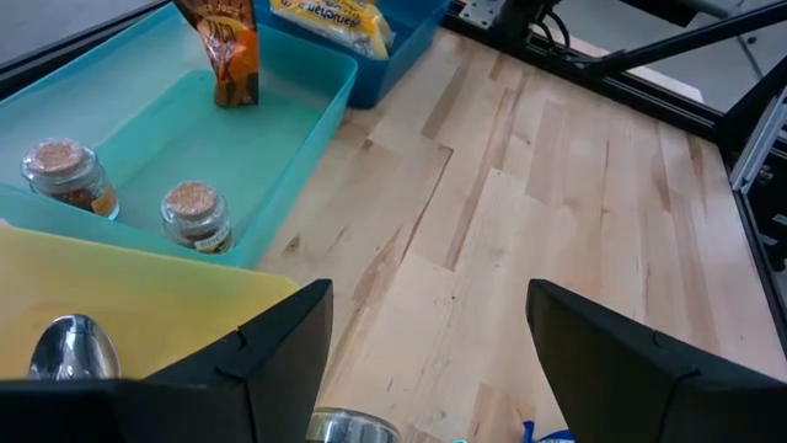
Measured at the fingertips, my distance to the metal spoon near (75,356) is 0.22 metres.
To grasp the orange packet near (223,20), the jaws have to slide left.
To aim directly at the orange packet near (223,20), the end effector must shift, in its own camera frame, up.
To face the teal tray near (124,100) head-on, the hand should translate 0.26 metres left and 0.04 metres up.
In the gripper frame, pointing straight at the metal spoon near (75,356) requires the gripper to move down.
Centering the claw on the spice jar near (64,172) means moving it 0.22 metres left and 0.00 metres up.
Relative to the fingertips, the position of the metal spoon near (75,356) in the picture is lower.
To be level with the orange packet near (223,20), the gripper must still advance 0.29 metres.
